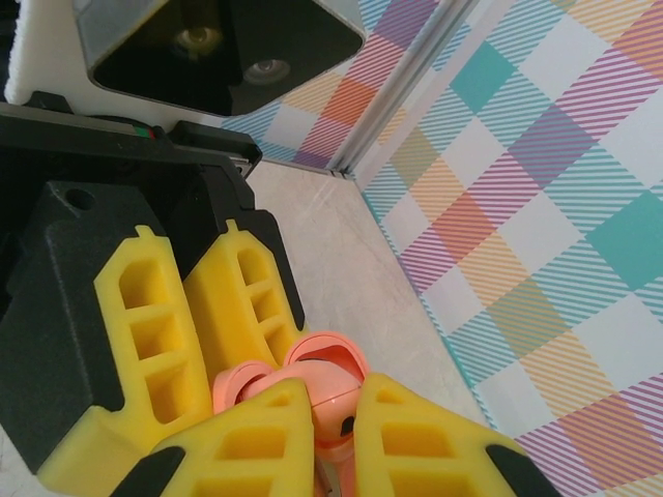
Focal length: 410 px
Check whether the distance from the camera to the surface at (68,149) exceeds 20cm. (yes/no)
Answer:
no
I want to know how far the surface at (653,371) is from the camera. Answer in centimetres.
Answer:
46.4
Let me know the depth of the surface at (563,318). Answer in centimetres.
Answer:
54.3
How far into the scene is the surface at (259,400), counting from the camera? Answer in centimetres.
Answer:
8.0
Would you say the surface at (300,346) sits under 20cm away from the camera? (yes/no)
Answer:
yes
distance from camera to the surface at (42,53)? Answer in centimetres.
Answer:
8.5
Is the surface at (333,52) out past 6cm from the camera? (yes/no)
Answer:
yes
How far apart are the surface at (563,318) and the surface at (653,371) in real space, point to point? Answer in centimetres.
Answer:
10.9
